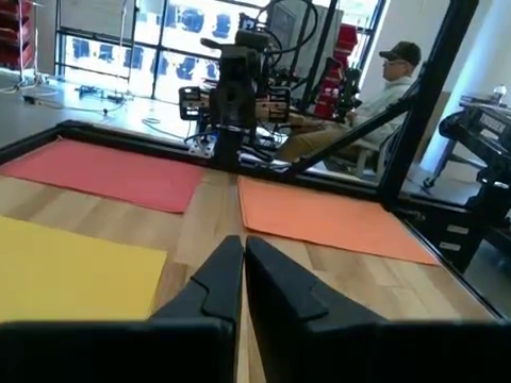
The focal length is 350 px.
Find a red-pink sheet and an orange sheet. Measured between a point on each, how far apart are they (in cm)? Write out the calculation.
Red-pink sheet: at (153, 182), depth: about 61.0 cm
Orange sheet: at (329, 219), depth: about 60.0 cm
Difference across the image: about 31.4 cm
Depth difference = 61.0 - 60.0 = 1.0 cm
Straight-line distance = sqrt(difference across the image^2 + depth difference^2) = sqrt(31.4^2 + 1.0^2) = 31.4 cm
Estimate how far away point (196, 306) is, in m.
0.063
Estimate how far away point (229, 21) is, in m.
3.756
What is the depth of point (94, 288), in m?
0.334
